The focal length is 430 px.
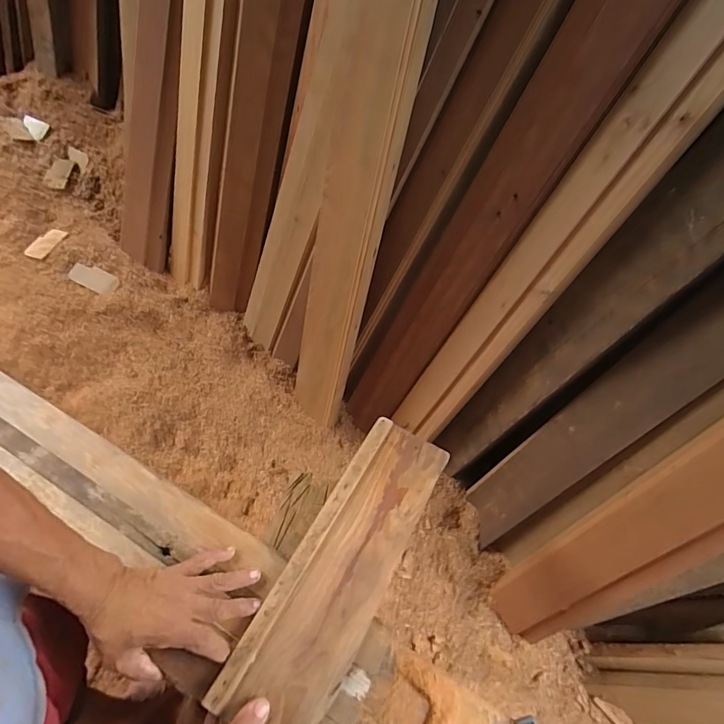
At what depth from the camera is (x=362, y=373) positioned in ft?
3.296

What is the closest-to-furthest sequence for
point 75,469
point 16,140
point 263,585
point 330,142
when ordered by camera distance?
1. point 263,585
2. point 75,469
3. point 330,142
4. point 16,140

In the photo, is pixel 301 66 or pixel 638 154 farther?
pixel 301 66

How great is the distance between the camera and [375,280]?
963 millimetres

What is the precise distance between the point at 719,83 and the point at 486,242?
1.035 feet

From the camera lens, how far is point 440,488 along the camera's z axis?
3.179ft

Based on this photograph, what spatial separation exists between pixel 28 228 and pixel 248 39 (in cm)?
63.5

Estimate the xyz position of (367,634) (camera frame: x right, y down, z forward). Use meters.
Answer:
(0.006, 0.310, 0.487)

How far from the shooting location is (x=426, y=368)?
0.874 metres

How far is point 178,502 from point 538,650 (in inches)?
30.75

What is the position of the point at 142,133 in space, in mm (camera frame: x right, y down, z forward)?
(-555, -576, 1084)

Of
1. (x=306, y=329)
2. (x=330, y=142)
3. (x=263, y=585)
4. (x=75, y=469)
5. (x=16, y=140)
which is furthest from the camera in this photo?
(x=16, y=140)

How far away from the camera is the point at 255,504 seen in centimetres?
86.4

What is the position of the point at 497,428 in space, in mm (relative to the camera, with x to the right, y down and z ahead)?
(268, 131, 846)

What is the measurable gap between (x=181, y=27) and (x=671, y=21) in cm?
85.3

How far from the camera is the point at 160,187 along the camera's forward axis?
1.031m

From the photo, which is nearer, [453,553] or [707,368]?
[707,368]

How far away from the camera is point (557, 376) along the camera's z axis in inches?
28.91

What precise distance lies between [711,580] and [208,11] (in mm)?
1283

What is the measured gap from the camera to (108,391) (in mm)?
885

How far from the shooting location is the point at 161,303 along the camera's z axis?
100.0cm

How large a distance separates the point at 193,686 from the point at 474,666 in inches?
24.51

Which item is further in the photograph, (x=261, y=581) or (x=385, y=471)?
(x=385, y=471)
